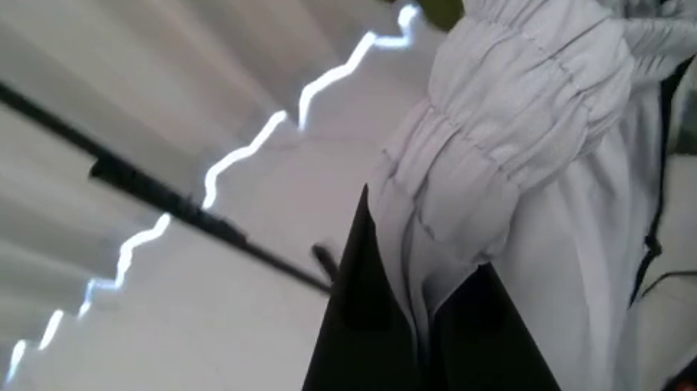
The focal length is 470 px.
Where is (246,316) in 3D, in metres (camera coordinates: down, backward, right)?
(0.336, -1.298, -0.278)

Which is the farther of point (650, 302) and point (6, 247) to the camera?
point (6, 247)

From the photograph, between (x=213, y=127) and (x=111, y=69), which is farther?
(x=213, y=127)

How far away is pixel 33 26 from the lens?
1.045m

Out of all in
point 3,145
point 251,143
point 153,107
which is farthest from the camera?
point 251,143

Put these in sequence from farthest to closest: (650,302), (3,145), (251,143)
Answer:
(251,143)
(3,145)
(650,302)

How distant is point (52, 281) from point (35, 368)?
1.099ft

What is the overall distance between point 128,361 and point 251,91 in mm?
888

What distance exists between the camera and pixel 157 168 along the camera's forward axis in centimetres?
141.6

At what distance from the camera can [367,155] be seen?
1.360 m

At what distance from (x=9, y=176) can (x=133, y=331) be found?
0.565m

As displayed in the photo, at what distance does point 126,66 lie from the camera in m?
1.208

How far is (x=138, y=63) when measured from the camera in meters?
1.218

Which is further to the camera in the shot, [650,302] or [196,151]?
[196,151]

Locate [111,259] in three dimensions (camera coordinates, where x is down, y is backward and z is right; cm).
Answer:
(21.2, -156.3, -78.0)

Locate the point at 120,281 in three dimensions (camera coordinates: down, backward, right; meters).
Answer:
(0.284, -1.562, -0.752)

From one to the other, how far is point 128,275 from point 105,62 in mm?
722

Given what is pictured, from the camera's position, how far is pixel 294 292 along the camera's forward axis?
1.269m

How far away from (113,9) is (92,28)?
65 mm

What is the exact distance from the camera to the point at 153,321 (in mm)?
1433

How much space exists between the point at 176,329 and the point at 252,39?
2.854 feet

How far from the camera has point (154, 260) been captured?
1.541 m

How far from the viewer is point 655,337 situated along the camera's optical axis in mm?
666
